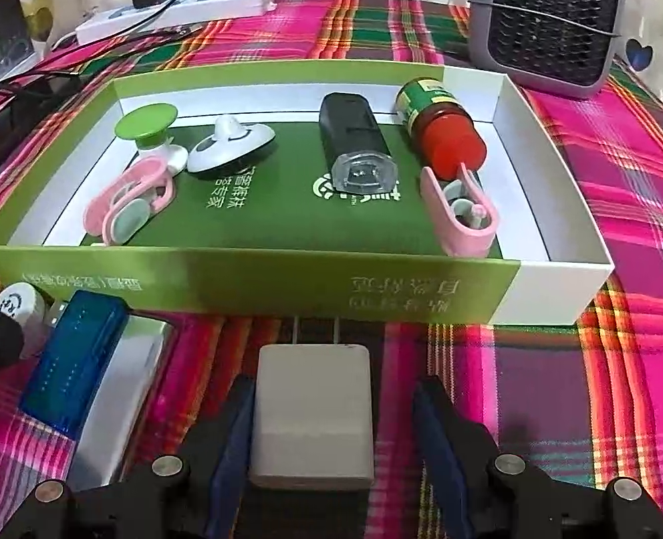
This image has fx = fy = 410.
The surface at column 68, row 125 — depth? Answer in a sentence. In this image, the depth of the surface at column 68, row 125 is roughly 7.0 inches.
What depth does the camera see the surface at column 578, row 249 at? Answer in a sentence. The image puts the surface at column 578, row 249 at a depth of 5.3 inches.
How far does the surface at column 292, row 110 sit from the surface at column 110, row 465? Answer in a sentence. The distance of the surface at column 110, row 465 from the surface at column 292, row 110 is about 7.9 inches.
